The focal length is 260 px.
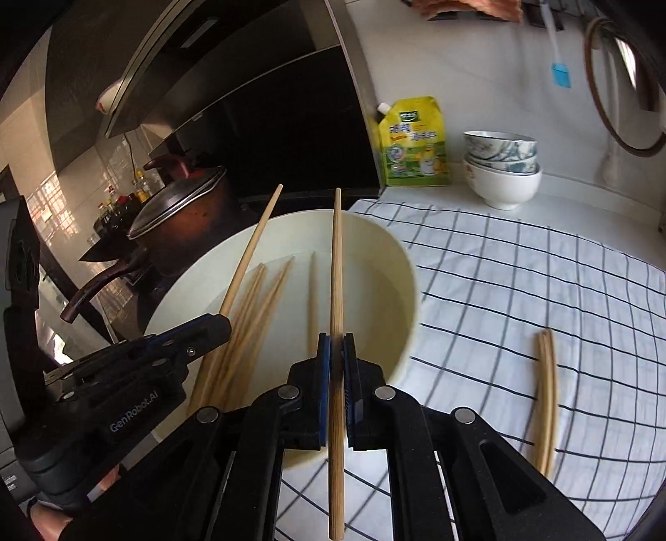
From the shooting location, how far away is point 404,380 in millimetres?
208

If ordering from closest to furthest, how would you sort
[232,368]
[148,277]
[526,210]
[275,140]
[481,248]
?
[232,368] → [481,248] → [526,210] → [275,140] → [148,277]

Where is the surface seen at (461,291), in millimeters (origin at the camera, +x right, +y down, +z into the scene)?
(139, 7, 256)

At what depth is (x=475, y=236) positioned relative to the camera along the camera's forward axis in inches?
11.88

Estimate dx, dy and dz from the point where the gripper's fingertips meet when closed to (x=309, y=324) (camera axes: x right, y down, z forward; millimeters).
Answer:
(-26, 3, 122)

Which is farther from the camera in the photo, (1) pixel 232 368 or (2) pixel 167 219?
(2) pixel 167 219

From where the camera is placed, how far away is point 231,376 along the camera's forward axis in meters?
0.223

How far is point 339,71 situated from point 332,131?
12.0 cm

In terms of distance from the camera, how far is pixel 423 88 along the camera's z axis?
340 mm

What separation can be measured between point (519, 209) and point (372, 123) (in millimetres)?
296

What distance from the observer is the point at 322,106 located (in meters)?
0.377

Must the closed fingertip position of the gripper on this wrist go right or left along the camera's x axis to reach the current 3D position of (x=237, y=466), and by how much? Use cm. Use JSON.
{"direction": "left", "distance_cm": 2.4}

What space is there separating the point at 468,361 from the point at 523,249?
0.180 metres

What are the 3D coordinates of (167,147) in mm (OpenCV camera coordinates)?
(-579, -474, 650)

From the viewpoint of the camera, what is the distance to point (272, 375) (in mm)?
219

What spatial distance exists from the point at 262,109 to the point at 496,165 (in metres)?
0.451

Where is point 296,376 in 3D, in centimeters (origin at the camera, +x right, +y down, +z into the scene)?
(-1.4, 3.4, 9.0)

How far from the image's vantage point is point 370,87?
36.7 cm

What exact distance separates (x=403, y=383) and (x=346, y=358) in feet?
0.429

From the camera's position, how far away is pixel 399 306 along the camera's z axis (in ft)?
0.776

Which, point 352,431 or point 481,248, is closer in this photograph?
point 352,431

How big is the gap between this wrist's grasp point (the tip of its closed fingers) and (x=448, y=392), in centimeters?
12.4

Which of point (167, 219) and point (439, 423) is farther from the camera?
point (167, 219)

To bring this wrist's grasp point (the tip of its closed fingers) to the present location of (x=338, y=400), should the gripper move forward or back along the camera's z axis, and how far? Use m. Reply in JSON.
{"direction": "back", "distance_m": 0.026}

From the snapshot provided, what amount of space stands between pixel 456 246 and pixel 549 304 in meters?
0.142

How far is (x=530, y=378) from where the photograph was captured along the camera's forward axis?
0.165 m

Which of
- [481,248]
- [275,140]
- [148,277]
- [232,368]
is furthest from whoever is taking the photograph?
[148,277]
